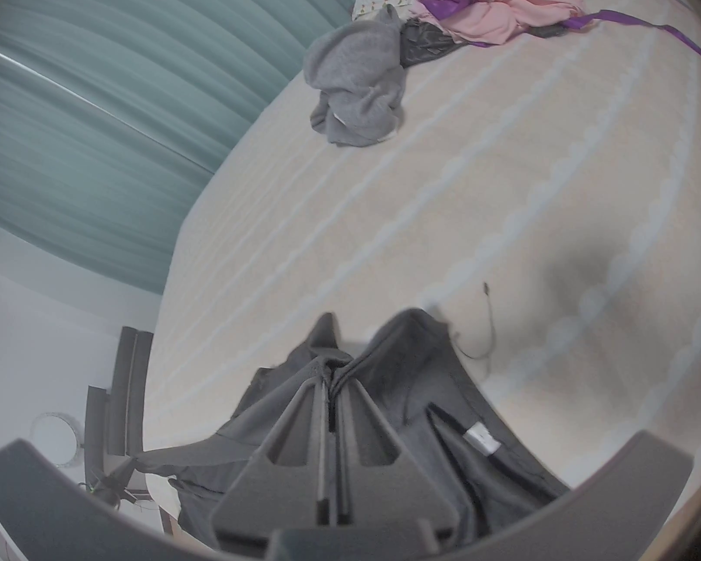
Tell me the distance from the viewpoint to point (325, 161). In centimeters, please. 31.3 centimeters
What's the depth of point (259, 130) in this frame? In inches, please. 28.6 inches
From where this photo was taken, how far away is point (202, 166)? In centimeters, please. 119.4 centimeters
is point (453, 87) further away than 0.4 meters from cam nope
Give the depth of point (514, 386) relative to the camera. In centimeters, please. 11.5 centimeters
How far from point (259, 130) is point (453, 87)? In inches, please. 31.3 inches
